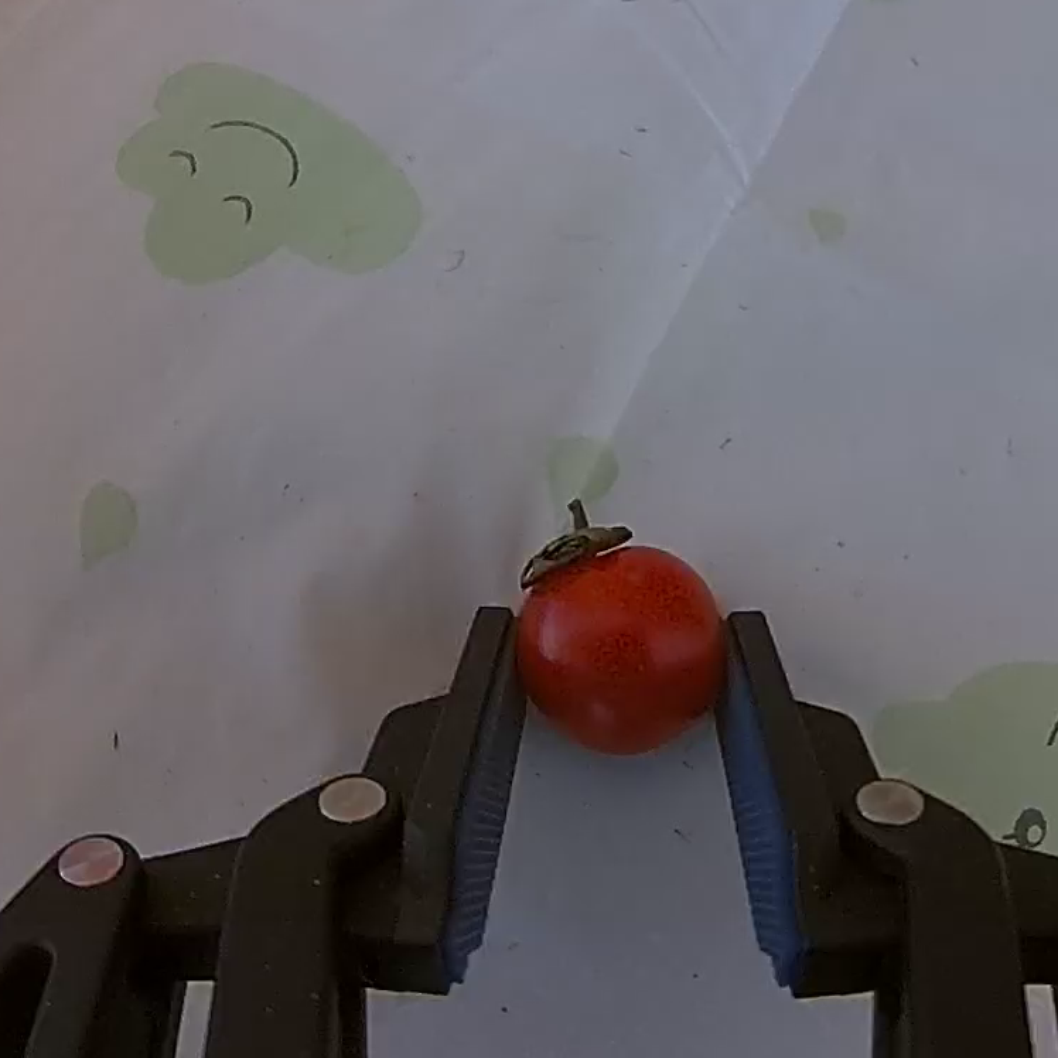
**Question:** How far should the jaws open to grab the red tomato located at (x=620, y=649)? (Unit: cm)
**Answer:** 2.9 cm.

**Question:** For my depth test, please say which of the red tomato located at (x=620, y=649) and the tabletop located at (x=780, y=55) is the farther object.
**Answer:** The tabletop.

